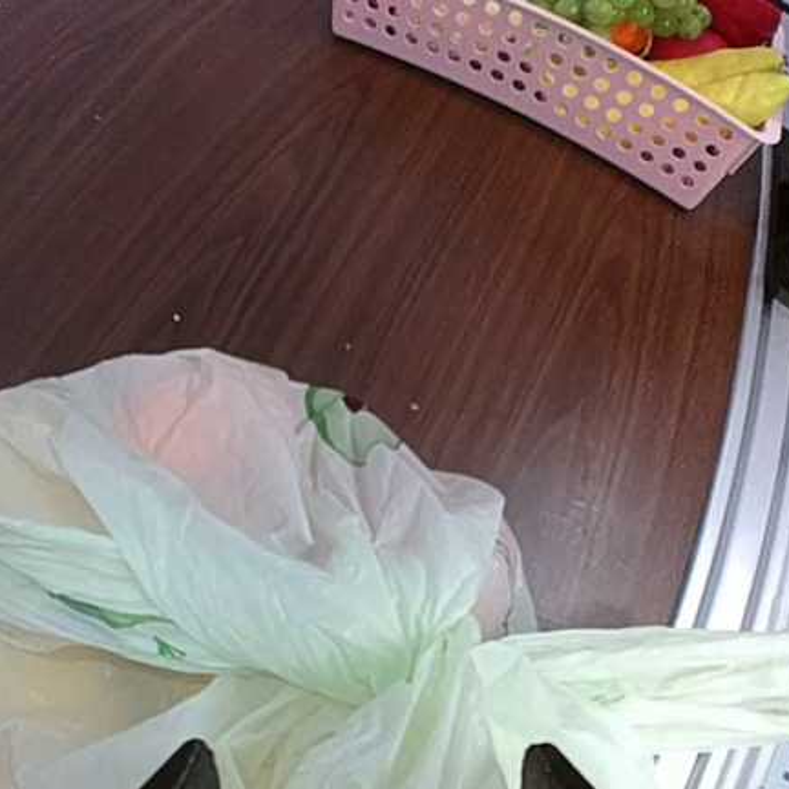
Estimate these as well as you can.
Name the horizontal side of the gripper, as seen in the picture, where the plastic bag at (174, 548) is. Answer: left
To be at the plastic bag at (174, 548), must the pink slatted basket at (503, 50) go farther from the camera or closer to it? Answer: closer
Considering only up and down in the image, which one takes the gripper away from the pink slatted basket at (503, 50)? Answer: down
To get to the pink slatted basket at (503, 50) in this view, which way must the plastic bag at (174, 548) slide, left or right? Answer: right
Down or up in the picture: which way must the plastic bag at (174, 548) go to end up at the pink slatted basket at (503, 50)? Answer: up
